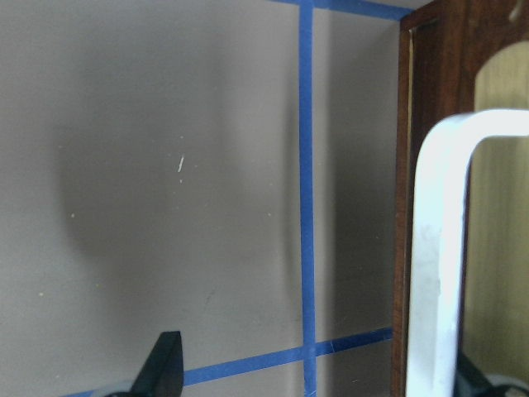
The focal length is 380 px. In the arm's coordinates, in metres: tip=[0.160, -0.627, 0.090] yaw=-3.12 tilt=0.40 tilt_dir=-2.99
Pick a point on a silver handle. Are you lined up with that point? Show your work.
Silver handle: at (437, 247)
Going straight down, the gripper lands at: (229, 280)
Error right in the picture ~ 0.034 m
Error up in the picture ~ 0.041 m
Picture right, in the arm's axes = (cos(yaw), sin(yaw)) = (cos(-3.12), sin(-3.12)) = (-1.000, -0.022)
Picture up, in the arm's axes = (-sin(yaw), cos(yaw)) = (0.022, -1.000)
Move = error right * picture right + error up * picture up = 0.034 * (-1.000, -0.022) + 0.041 * (0.022, -1.000) = (-0.033, -0.042) m
New position = tip + move = (0.160, -0.627) + (-0.033, -0.042) = (0.127, -0.669) m
Length of the move = sqrt((-0.033)**2 + (-0.042)**2) = 0.053 m
Lined up (within 0.02 m)? 0.053 >= 0.02, so no
